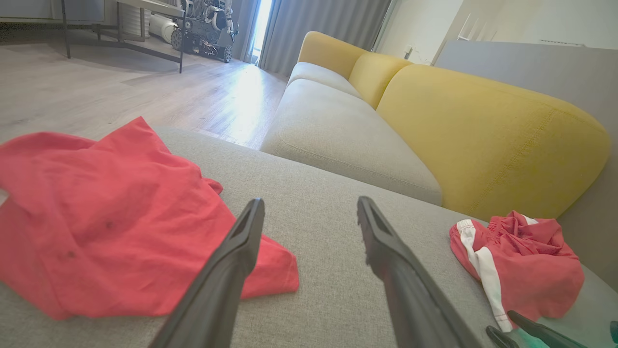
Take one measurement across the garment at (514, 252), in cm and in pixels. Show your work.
Physical size ≈ 18.1 cm
Edges: (492, 217), (555, 317)
Size in pixels = √((555 − 492)² + (317 − 217)²) = 118 px
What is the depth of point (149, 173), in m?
0.221
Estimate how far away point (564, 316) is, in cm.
30.9
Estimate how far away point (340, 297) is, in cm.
22.9
